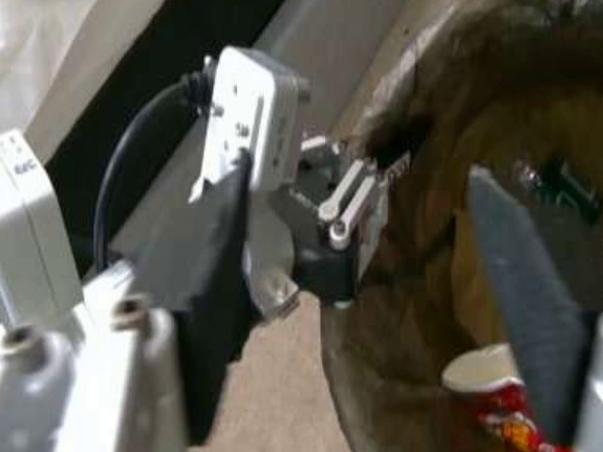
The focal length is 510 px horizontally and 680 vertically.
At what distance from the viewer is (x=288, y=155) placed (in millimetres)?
245

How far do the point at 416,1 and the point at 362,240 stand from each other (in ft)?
2.363

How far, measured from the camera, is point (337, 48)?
81.8 cm

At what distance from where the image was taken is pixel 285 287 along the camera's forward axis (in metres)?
0.254

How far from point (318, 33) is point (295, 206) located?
56.6 cm

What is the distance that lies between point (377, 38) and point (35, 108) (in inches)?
21.50

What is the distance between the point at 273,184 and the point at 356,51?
0.647m

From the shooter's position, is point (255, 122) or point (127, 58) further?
point (127, 58)

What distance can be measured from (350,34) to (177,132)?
0.309 m

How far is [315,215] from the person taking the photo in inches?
10.02

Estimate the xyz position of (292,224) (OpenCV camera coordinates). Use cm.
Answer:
(-0.5, -0.1, 25.2)

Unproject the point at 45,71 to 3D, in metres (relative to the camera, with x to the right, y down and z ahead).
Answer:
(-0.277, -0.126, 0.559)

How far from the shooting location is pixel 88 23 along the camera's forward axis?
0.559 meters

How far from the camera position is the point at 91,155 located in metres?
0.647

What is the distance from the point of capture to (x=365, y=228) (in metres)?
0.267

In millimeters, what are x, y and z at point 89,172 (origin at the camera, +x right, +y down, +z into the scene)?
(-266, -51, 651)

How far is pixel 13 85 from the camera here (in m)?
0.545

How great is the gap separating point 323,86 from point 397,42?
157 mm

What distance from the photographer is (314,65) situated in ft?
2.610
